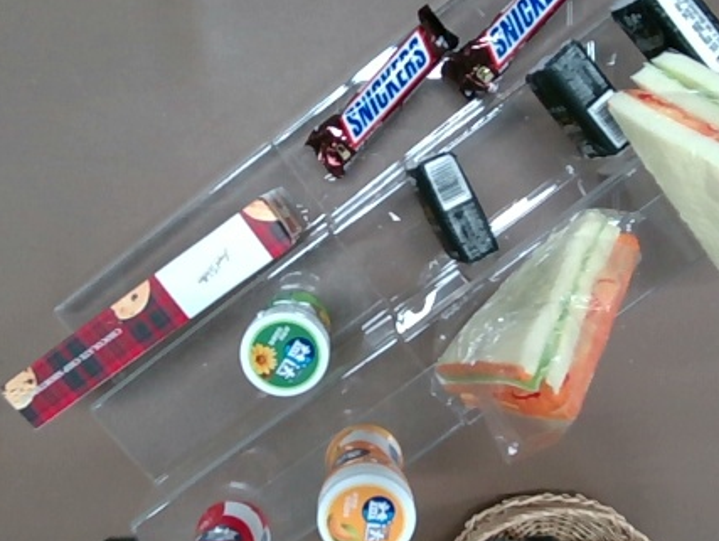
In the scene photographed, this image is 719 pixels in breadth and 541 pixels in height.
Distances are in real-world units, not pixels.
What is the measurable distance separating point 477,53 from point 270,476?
0.390 metres

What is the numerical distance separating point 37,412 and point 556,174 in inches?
17.59

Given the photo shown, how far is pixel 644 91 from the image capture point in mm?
382

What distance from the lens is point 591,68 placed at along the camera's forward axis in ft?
1.331

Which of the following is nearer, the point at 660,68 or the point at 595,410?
the point at 660,68

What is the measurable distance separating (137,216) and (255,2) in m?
0.200

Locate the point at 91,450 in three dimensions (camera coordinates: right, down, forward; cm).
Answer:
(-24.4, 16.5, 58.6)

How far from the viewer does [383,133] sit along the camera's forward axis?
545mm

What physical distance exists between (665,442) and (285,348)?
39.7 cm

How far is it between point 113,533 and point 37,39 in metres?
0.437

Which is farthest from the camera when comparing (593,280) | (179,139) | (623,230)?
(179,139)

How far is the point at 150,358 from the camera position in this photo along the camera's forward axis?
1.844ft

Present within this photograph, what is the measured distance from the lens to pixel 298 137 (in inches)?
21.57

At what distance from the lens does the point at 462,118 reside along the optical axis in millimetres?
542

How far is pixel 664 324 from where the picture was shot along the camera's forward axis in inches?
22.49

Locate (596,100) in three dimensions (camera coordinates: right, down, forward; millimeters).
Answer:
(148, -105, 407)

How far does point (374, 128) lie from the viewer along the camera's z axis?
50.6 centimetres

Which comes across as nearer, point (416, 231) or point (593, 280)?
point (593, 280)

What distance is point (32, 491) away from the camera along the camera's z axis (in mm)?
591

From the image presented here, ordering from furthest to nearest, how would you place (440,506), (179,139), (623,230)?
(440,506)
(179,139)
(623,230)

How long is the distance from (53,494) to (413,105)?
47.7 cm

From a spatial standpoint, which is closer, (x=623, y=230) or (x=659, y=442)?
(x=623, y=230)

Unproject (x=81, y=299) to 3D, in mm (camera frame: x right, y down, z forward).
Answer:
(-240, 25, 567)
